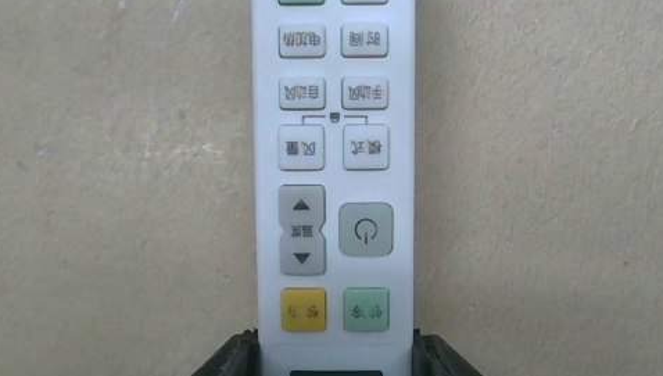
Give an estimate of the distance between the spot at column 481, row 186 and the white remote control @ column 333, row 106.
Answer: approximately 5.6cm
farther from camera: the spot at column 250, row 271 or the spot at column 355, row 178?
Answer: the spot at column 250, row 271
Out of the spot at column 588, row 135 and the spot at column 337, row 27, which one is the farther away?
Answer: the spot at column 588, row 135
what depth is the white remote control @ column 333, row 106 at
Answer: approximately 13.2cm
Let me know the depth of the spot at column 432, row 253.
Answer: approximately 16.7cm
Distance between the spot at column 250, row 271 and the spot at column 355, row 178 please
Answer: approximately 5.4cm
